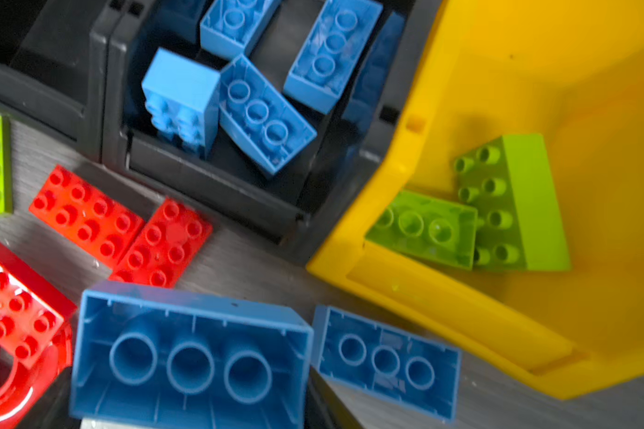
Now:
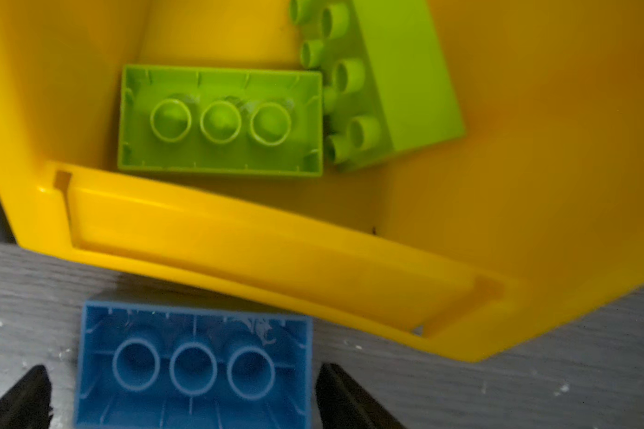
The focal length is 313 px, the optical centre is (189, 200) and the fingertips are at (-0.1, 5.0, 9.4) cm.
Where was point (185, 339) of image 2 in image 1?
[382, 343]
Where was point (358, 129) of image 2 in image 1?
[503, 250]
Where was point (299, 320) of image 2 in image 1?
[453, 350]
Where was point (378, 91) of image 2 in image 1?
[521, 234]
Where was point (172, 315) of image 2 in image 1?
[378, 327]
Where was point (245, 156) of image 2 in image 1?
[425, 247]
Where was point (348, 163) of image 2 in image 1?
[486, 266]
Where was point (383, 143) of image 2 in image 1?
[519, 262]
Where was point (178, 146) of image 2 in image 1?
[385, 230]
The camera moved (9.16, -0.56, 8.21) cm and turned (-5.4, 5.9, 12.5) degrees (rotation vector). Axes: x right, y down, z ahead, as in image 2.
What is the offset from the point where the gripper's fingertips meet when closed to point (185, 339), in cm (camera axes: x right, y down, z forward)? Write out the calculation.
Match in image 1: (382, 343)
Lens distortion: small
Without the rotation = (382, 343) rotated by (5.4, -5.9, -12.5) degrees = (356, 265)
Parallax in x = 356 - 185 = 171 px
Pixels from centre = 356 - 189 = 167 px
Depth = (focal length * move right - pixels from centre * move ahead) / parallax = (313 * 9.16 - 167 * 8.21) / 171 = (2867.08 - 1371.07) / 171 = 1496.01 / 171 = 8.7 cm
Right of the camera: about -0.1 cm
Down from the camera: about 3.7 cm
From the fingertips = (right, down, depth) - fingertips = (-0.1, 3.7, 8.7) - (-0.1, 5.0, 9.4) = (0.0, -1.3, -0.7) cm
Would the fingertips close on that exact spot? maybe
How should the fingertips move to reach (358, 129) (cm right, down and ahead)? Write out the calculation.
Match in image 1: (503, 250)
Lens distortion: small
Without the rotation = (503, 250) rotated by (5.4, -5.9, -12.5) degrees = (444, 158)
Parallax in x = 444 - 358 = 86 px
Pixels from centre = 444 - 189 = 255 px
Depth = (focal length * move right - pixels from centre * move ahead) / parallax = (313 * 9.16 - 255 * 8.21) / 86 = (2867.08 - 2093.55) / 86 = 773.53 / 86 = 9.0 cm
Right of the camera: about 4.9 cm
Down from the camera: about -1.9 cm
From the fingertips = (right, down, depth) - fingertips = (4.9, -1.9, 9.0) - (-0.1, 5.0, 9.4) = (5.0, -6.9, -0.4) cm
Would the fingertips close on that exact spot? no
